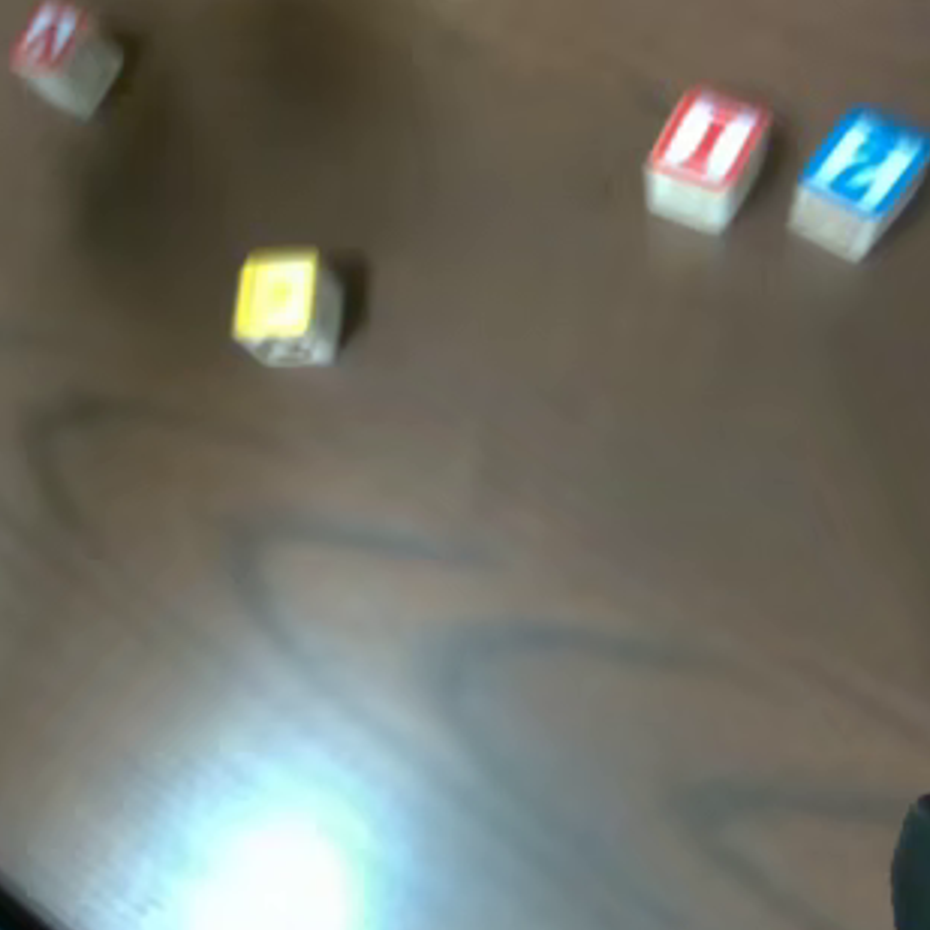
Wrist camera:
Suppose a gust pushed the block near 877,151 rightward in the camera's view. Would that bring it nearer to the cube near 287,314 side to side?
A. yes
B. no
B

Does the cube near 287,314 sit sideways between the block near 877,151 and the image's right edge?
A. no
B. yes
A

